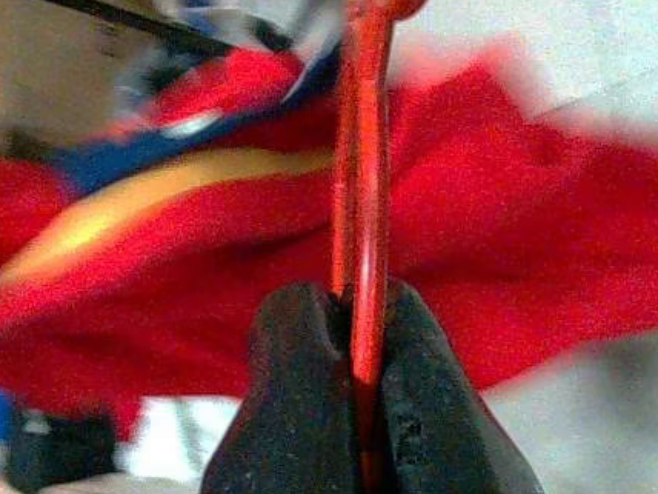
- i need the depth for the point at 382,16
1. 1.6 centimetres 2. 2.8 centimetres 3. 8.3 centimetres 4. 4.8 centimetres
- 3
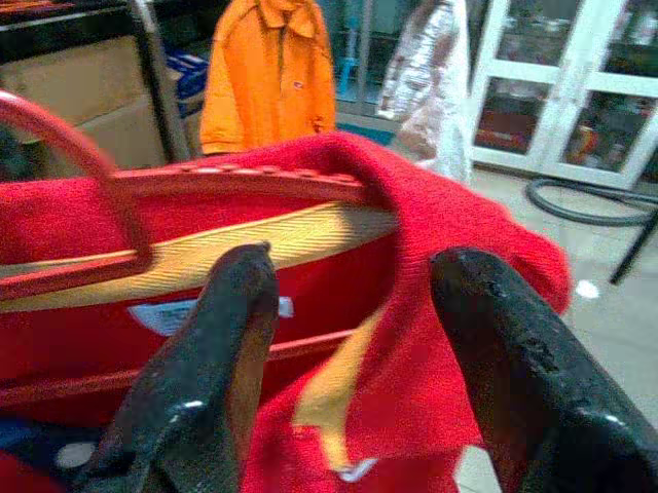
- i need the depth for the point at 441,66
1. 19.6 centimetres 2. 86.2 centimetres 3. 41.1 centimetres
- 2
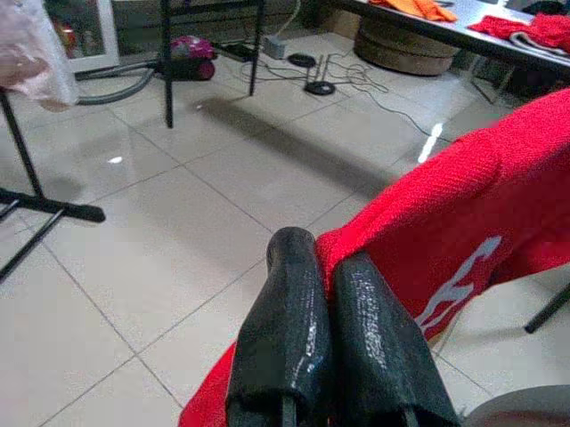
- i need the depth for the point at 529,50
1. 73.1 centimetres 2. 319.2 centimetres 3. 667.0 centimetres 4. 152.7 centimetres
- 1
